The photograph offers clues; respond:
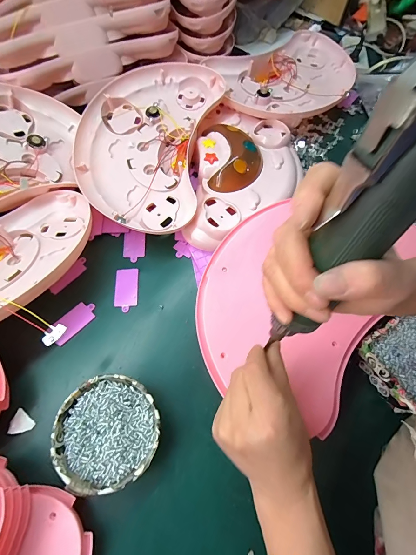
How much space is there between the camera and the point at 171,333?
41.2 centimetres

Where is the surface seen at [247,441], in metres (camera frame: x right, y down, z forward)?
(0.029, 0.120, 0.217)

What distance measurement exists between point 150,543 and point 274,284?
12.85 inches

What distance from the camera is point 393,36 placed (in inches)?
29.50

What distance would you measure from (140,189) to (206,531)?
47.5 cm

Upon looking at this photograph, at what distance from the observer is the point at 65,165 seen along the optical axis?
519 mm

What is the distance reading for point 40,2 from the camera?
0.483 metres

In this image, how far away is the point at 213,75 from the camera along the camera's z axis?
1.775 ft

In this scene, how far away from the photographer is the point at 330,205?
0.499ft

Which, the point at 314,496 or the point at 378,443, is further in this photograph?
the point at 378,443

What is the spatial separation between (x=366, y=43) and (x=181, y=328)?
2.789 ft

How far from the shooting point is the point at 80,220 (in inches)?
18.86

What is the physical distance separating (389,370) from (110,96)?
24.11 inches

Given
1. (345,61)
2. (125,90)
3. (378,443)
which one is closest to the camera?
(378,443)

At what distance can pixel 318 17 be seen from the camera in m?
0.799

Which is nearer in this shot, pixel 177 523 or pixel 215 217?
pixel 177 523

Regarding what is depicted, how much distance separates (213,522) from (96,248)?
397mm

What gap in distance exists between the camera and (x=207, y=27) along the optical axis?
580 millimetres

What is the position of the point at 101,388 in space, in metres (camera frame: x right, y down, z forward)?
(-0.125, 0.131, 0.348)

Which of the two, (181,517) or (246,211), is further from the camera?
(246,211)

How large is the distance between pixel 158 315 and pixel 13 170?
351 mm

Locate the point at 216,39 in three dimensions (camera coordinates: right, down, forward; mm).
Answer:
(18, -484, 602)

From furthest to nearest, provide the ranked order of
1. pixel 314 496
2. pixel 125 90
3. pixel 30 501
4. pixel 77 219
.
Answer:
pixel 125 90 > pixel 77 219 > pixel 30 501 > pixel 314 496
